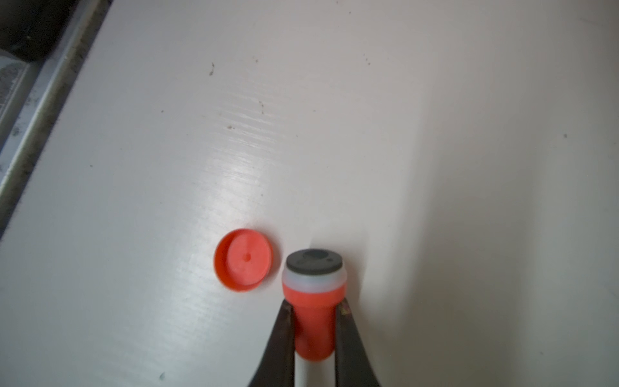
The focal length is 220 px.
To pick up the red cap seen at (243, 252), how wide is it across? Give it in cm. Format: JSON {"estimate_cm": 2.6}
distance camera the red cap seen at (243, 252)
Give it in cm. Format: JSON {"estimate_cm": 10.1}
